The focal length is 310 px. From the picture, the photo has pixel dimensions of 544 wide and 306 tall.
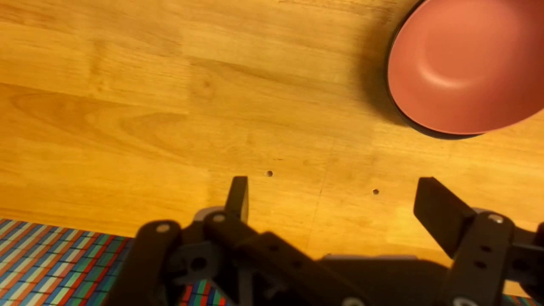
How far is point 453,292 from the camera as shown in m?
0.072

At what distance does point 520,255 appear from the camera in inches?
4.39

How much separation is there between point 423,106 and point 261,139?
211 mm

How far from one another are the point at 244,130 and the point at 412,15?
239 mm

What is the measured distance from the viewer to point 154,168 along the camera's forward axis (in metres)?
0.455

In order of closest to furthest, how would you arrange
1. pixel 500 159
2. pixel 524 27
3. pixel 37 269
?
1. pixel 524 27
2. pixel 500 159
3. pixel 37 269

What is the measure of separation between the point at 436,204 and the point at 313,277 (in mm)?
90

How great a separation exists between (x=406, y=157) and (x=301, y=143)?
0.151 m

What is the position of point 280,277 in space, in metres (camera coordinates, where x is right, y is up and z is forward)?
(0.002, -0.032, 0.080)

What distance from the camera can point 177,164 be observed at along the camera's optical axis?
45.2 centimetres

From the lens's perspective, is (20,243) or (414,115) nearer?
(414,115)

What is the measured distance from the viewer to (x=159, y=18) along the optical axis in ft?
1.239

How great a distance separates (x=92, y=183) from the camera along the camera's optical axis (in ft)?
1.533

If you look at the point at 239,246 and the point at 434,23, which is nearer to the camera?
the point at 239,246

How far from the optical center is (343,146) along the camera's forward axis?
0.438 meters

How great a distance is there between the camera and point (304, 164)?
449mm

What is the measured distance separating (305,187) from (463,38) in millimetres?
275

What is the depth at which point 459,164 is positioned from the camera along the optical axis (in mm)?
446

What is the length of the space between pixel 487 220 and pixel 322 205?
36.7cm

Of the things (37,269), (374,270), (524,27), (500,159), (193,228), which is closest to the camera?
(374,270)

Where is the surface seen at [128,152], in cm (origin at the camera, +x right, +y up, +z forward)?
(-20.6, 0.2, 44.6)

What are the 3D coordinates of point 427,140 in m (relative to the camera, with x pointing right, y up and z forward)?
(0.214, 0.020, 0.432)
